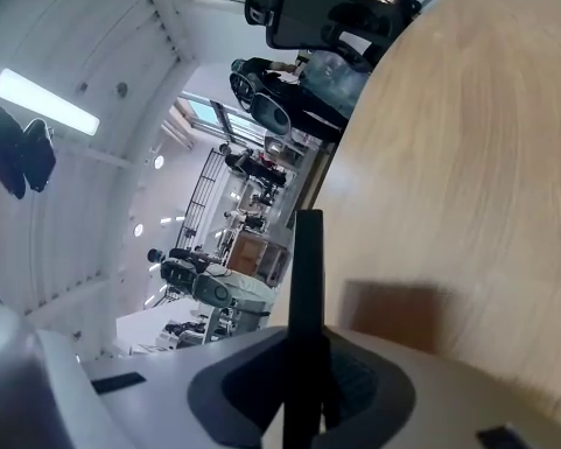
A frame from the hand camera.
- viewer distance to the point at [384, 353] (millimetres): 55
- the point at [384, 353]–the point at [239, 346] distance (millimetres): 65
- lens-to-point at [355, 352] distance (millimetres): 60
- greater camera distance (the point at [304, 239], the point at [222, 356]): point at [304, 239]
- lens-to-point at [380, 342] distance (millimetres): 66
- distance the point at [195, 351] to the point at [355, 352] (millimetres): 71
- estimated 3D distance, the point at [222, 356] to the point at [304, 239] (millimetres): 74
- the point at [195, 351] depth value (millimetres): 65
